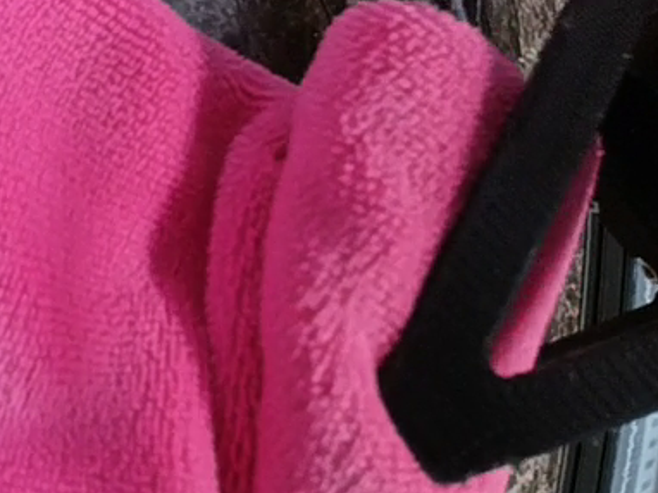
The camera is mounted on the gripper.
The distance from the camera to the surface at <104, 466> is 6.3cm.
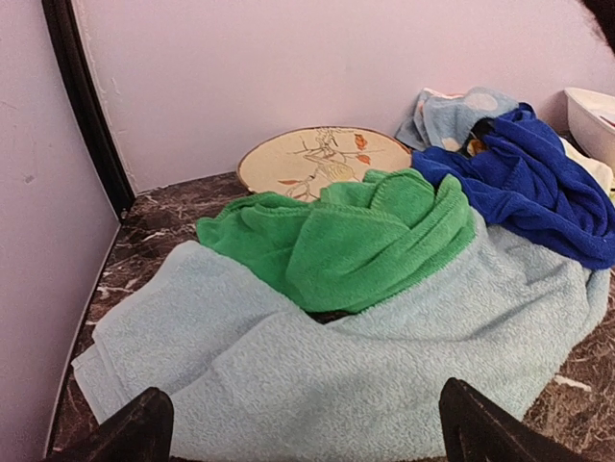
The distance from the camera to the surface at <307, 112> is 43.5cm.
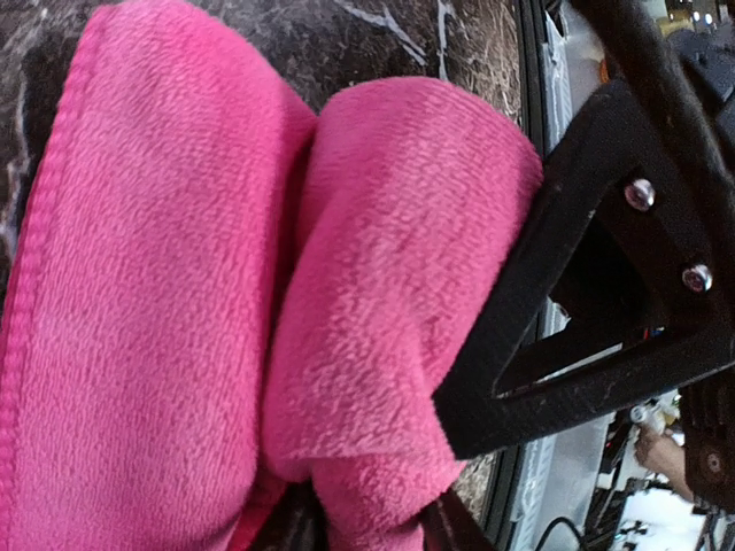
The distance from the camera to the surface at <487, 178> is 6.6cm.
